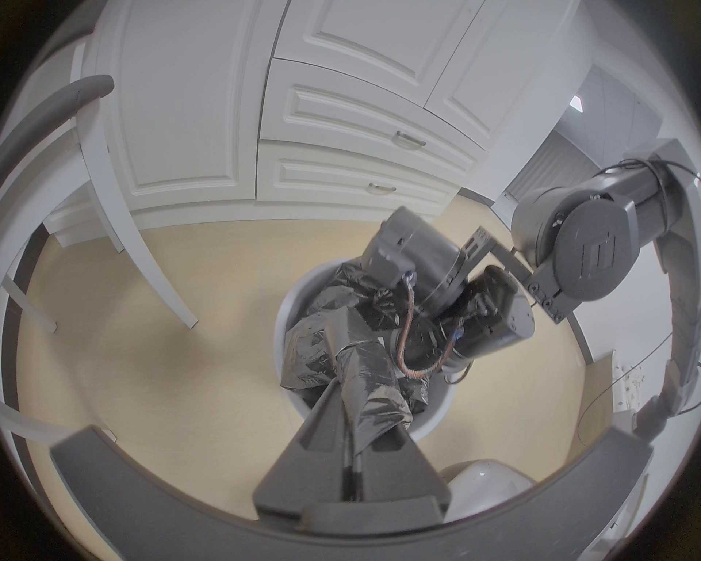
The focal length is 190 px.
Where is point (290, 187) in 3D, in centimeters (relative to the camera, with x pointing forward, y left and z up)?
(49.7, 17.2, 27.0)

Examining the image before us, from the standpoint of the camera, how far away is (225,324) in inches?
14.39

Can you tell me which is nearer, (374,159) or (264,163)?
(264,163)

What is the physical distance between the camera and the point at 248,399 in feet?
0.991

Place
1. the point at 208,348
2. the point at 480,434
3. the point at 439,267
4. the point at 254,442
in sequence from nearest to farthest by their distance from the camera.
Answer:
the point at 439,267, the point at 254,442, the point at 208,348, the point at 480,434

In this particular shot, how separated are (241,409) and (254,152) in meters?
0.562

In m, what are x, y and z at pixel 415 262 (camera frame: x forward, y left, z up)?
(0.129, -0.045, 0.013)

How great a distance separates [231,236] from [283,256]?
174 millimetres

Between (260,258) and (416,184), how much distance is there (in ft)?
1.932

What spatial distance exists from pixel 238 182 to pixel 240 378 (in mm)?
473

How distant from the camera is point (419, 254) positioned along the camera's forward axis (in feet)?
0.418

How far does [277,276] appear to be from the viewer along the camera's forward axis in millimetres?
478

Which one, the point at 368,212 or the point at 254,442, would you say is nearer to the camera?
the point at 254,442

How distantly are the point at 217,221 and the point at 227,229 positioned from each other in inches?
1.94

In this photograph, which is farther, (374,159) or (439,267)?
(374,159)

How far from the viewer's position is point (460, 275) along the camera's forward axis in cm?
13.0

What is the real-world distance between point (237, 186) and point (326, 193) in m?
0.262

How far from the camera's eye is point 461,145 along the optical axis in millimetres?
507

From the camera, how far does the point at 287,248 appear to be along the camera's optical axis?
1.764 ft

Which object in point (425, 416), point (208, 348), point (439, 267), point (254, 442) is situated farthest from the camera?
point (208, 348)

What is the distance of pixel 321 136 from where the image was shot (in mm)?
390

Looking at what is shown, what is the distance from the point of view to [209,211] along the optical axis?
458 mm

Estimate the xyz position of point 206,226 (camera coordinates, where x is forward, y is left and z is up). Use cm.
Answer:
(48.0, 44.0, 16.8)
